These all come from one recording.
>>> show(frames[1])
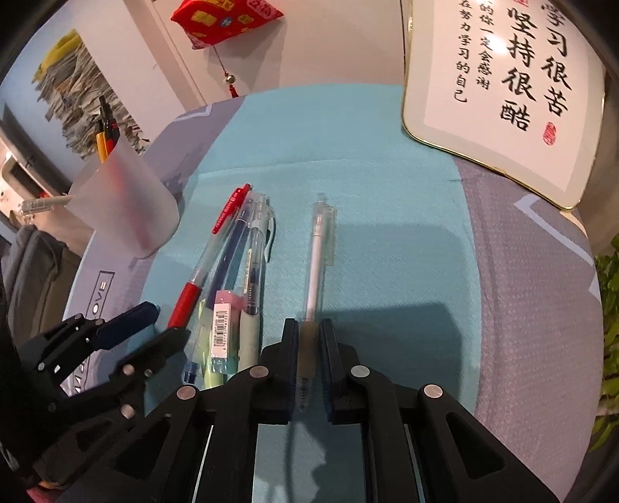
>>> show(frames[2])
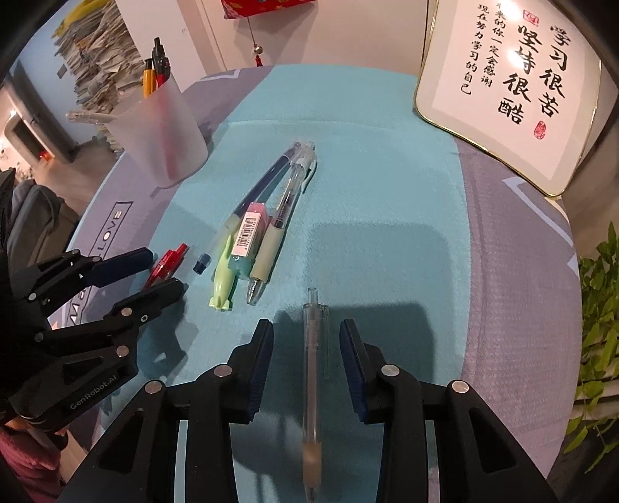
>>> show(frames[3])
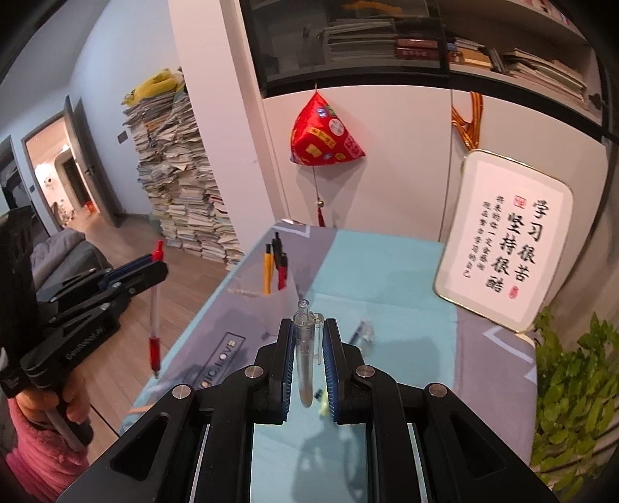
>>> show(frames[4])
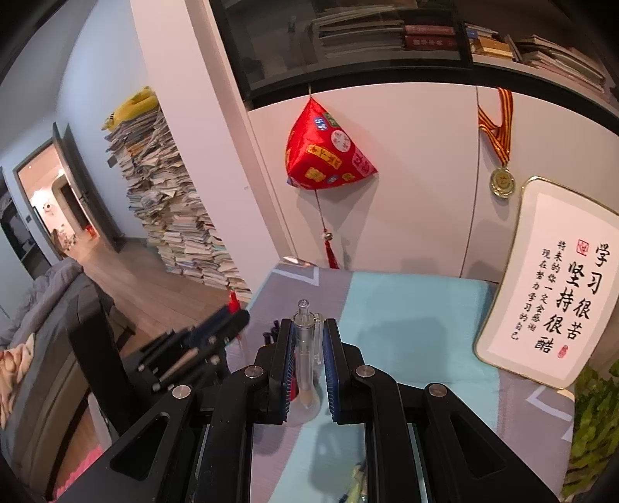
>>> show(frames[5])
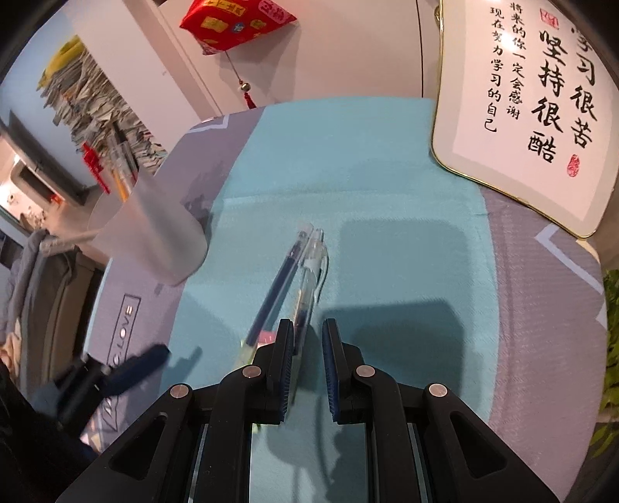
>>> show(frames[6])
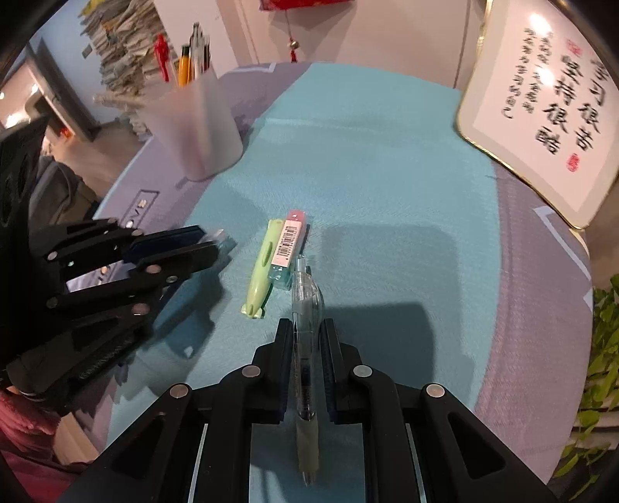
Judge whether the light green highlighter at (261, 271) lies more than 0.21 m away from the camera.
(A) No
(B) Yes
(A) No
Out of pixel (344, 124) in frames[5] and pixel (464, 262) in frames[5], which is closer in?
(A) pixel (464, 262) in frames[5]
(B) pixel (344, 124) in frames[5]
(A) pixel (464, 262) in frames[5]
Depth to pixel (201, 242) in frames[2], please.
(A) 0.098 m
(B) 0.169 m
(B) 0.169 m
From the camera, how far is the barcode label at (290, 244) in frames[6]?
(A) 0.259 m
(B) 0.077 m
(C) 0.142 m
(C) 0.142 m
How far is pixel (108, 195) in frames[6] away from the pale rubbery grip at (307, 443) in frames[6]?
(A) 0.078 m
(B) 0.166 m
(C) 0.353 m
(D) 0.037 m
(C) 0.353 m
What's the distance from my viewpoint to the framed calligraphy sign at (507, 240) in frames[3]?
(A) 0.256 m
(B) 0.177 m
(A) 0.256 m
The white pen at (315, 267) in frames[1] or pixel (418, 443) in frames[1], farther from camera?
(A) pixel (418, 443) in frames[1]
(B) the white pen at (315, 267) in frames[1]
(B) the white pen at (315, 267) in frames[1]
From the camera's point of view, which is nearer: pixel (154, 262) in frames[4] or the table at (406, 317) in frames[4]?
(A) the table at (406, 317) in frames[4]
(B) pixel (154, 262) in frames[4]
(A) the table at (406, 317) in frames[4]
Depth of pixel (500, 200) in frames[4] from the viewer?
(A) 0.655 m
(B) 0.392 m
(B) 0.392 m
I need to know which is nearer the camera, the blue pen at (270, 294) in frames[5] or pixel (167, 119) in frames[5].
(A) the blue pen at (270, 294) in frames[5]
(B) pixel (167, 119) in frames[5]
(A) the blue pen at (270, 294) in frames[5]
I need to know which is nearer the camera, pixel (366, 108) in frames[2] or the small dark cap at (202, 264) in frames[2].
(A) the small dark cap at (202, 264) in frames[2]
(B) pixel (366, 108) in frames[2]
(A) the small dark cap at (202, 264) in frames[2]
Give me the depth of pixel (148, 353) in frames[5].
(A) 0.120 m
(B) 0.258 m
(A) 0.120 m
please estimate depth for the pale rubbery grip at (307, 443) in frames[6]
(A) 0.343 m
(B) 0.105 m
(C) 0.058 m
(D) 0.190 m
(B) 0.105 m
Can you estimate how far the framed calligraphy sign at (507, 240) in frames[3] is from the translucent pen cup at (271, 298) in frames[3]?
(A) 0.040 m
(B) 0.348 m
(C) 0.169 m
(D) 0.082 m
(B) 0.348 m
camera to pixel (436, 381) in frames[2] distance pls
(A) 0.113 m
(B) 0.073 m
(A) 0.113 m
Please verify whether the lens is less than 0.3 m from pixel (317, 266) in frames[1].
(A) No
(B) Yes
(B) Yes
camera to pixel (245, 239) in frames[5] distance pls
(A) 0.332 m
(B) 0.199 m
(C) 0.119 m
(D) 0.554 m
(B) 0.199 m
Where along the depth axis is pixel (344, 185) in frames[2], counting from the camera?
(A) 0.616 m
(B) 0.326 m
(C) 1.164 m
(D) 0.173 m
(D) 0.173 m
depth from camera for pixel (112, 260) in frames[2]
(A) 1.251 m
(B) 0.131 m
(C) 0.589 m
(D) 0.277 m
(B) 0.131 m
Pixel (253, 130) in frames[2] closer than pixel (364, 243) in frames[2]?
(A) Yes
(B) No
(B) No
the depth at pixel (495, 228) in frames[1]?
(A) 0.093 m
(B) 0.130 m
(B) 0.130 m
